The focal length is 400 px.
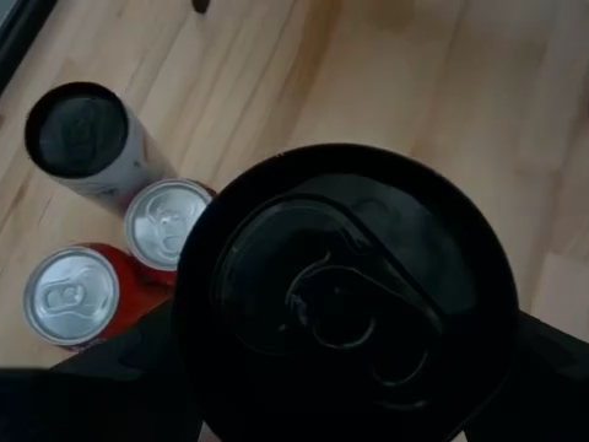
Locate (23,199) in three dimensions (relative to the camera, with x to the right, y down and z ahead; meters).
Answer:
(-0.241, -0.019, 0.348)

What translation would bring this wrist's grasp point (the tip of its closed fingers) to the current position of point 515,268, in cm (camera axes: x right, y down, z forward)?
(18.5, 2.1, 23.9)

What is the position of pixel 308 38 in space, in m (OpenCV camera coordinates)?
(0.014, -0.180, 0.394)

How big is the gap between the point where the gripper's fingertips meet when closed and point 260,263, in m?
0.049

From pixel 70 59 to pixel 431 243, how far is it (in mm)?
428

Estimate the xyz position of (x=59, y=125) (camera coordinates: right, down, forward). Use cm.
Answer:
(-12.2, -4.9, 20.3)

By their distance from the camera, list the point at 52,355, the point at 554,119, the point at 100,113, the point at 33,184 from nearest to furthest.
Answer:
1. the point at 100,113
2. the point at 52,355
3. the point at 33,184
4. the point at 554,119

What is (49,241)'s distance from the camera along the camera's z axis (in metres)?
0.340

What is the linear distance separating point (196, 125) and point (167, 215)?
16.9 cm

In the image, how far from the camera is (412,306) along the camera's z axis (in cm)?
6.2

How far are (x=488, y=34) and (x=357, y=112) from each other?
16.2 centimetres

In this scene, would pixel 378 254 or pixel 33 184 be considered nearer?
pixel 378 254

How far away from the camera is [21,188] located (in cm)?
35.0

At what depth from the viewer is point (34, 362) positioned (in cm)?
31.7

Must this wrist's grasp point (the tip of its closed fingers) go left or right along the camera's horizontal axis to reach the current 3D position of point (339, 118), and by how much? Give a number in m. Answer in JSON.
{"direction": "right", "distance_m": 0.034}

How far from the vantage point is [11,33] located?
370mm

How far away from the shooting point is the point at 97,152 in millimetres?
202

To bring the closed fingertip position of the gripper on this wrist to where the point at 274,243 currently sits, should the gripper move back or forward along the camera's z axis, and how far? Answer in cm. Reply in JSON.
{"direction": "back", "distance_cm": 4.5}

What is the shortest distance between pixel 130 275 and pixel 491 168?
321 mm

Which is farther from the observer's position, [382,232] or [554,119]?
[554,119]

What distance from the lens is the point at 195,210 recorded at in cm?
22.7

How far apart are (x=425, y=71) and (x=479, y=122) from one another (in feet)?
0.233

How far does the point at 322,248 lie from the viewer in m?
0.064

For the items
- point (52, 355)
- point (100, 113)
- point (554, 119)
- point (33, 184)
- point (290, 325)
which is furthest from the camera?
point (554, 119)

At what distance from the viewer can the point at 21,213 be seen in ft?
1.132

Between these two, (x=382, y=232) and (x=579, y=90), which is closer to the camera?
(x=382, y=232)

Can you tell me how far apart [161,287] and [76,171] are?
91 millimetres
